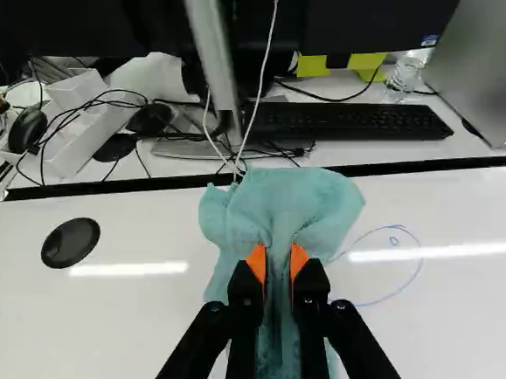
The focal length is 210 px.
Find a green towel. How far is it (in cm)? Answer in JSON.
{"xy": [246, 210], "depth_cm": 19.2}
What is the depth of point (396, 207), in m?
0.369
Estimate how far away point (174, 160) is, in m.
0.420
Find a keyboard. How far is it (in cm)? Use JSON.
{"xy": [279, 120], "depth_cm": 43.7}
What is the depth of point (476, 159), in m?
0.430
